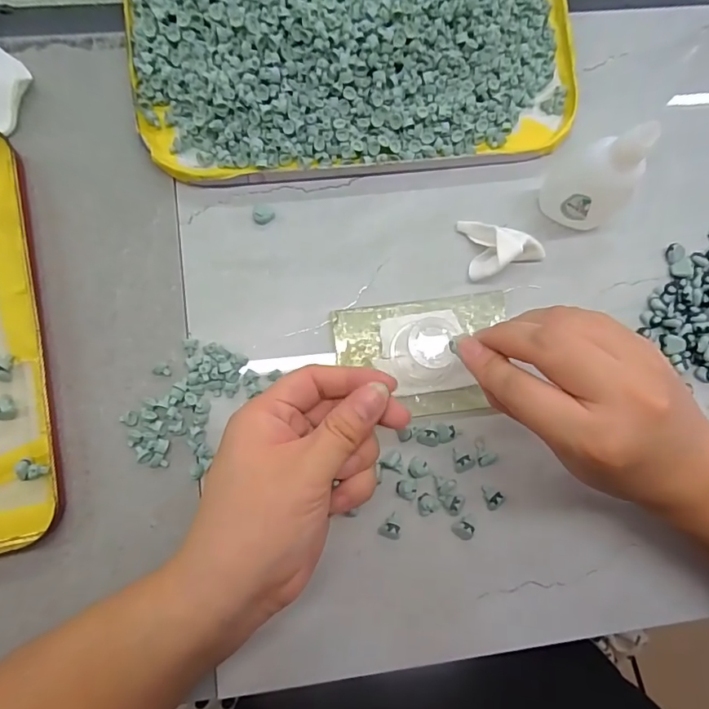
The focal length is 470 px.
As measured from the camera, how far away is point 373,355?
279 mm

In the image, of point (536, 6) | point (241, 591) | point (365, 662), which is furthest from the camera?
point (536, 6)

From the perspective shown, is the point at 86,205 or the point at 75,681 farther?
the point at 86,205

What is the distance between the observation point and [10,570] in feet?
0.870

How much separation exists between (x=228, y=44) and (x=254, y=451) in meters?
0.243

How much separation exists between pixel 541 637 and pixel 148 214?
344 mm

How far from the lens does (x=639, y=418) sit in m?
0.177

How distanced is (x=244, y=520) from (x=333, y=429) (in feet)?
0.173

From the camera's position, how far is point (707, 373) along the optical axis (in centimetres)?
28.5

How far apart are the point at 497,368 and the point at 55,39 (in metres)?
0.337

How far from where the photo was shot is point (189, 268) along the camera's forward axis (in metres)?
0.291

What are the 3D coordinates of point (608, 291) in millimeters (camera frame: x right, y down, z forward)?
(164, -40, 298)

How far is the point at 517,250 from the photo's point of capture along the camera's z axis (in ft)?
0.877

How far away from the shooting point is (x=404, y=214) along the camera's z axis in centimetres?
30.0

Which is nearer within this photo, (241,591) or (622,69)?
(241,591)

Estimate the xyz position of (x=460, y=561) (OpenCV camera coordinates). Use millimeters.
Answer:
(62, 121, 267)

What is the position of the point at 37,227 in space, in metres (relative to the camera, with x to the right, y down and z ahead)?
(-0.186, -0.074, 0.287)

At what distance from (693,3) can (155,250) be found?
1.342ft

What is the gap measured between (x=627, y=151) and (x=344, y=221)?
0.157m

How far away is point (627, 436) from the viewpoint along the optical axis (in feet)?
0.584

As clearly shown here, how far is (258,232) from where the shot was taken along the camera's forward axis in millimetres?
295

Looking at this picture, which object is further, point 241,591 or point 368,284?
point 368,284

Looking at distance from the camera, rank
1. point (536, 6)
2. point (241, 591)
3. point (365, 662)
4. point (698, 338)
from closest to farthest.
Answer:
point (241, 591) → point (365, 662) → point (698, 338) → point (536, 6)
